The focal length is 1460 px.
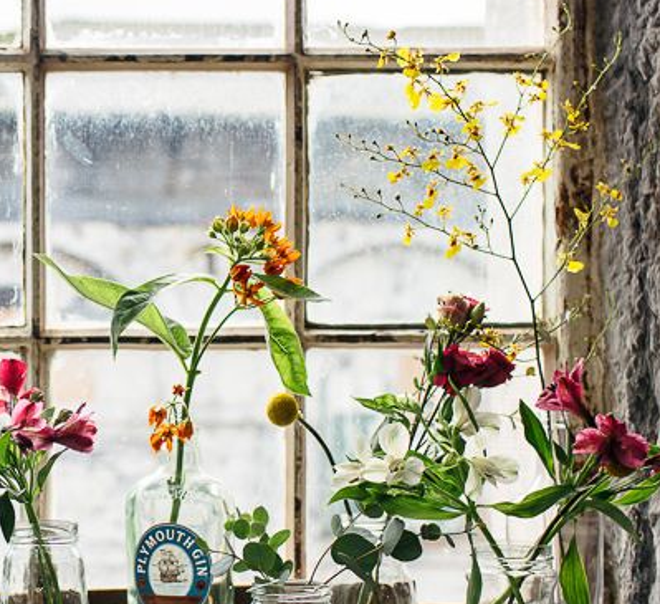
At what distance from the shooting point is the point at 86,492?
1579 mm

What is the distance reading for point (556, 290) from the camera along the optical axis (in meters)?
1.60

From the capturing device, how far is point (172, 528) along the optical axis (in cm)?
143

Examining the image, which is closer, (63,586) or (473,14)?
(63,586)

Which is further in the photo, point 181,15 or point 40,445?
point 181,15

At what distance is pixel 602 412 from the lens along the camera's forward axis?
1573 mm

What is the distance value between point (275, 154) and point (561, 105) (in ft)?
1.03

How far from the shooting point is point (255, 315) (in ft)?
5.26

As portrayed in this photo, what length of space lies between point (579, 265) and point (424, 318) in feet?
0.62

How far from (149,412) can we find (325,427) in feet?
0.70

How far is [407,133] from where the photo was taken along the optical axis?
63.5 inches

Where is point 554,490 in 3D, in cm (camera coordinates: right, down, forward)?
(21, 18, 137)

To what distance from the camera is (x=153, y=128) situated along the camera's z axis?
5.25ft

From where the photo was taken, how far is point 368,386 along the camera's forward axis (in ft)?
5.26

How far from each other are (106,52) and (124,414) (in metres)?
0.40

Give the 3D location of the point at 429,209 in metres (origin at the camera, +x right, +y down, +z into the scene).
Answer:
(0.11, -0.10, 1.60)

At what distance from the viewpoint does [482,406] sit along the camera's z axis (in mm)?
1621

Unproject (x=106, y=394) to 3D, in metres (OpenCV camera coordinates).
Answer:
(-0.24, 0.10, 1.58)

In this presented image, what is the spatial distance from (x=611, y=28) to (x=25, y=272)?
679mm

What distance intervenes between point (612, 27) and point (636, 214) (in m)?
0.21
